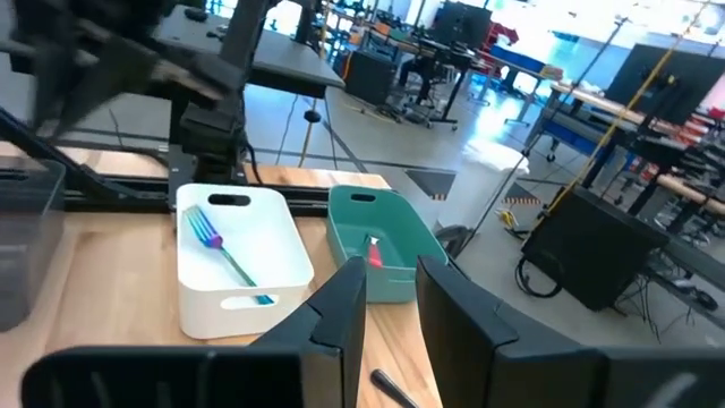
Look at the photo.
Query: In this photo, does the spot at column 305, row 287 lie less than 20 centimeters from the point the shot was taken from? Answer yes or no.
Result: no
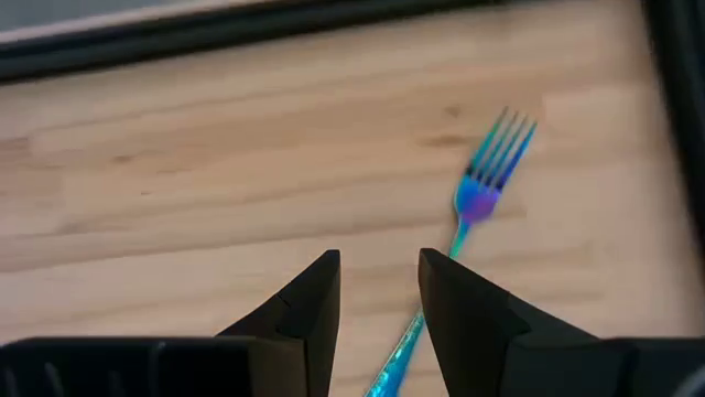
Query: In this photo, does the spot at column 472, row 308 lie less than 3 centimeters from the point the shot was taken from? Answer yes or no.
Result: no
